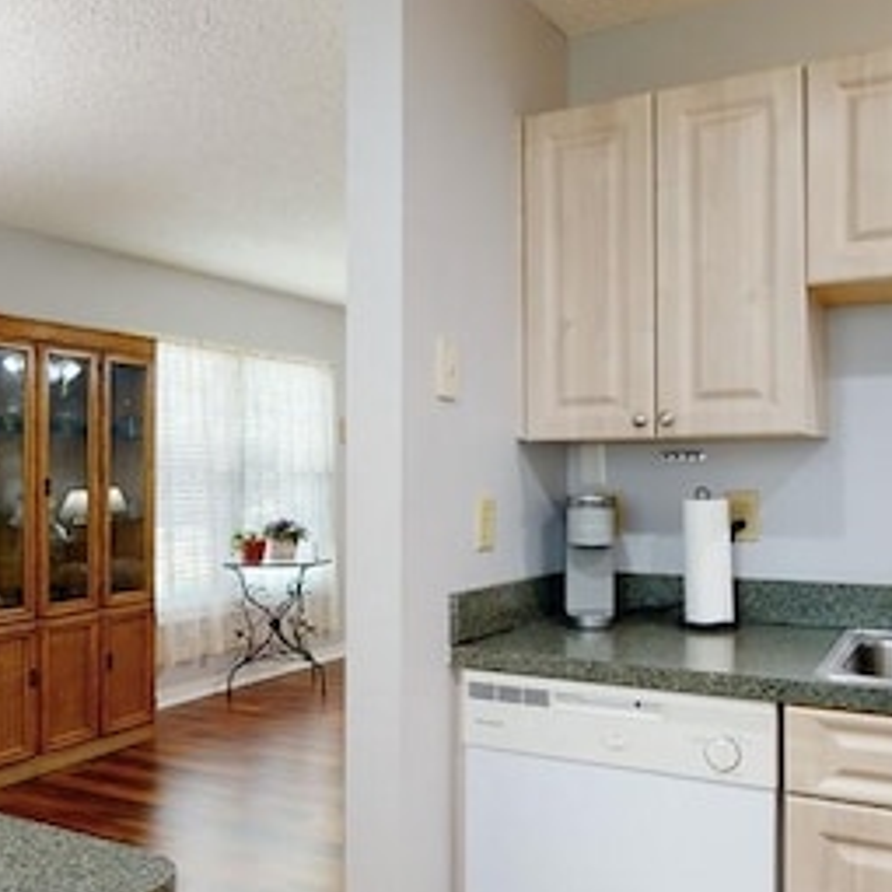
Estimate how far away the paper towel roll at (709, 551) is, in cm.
219.3
